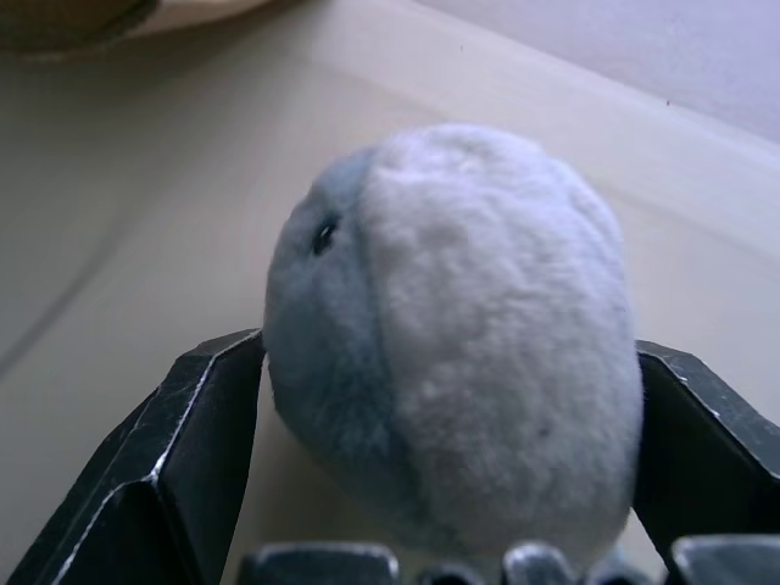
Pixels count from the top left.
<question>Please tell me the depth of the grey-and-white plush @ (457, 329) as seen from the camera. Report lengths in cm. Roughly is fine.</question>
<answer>Roughly 6cm</answer>
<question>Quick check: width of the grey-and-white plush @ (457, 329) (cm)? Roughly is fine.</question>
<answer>Roughly 6cm</answer>
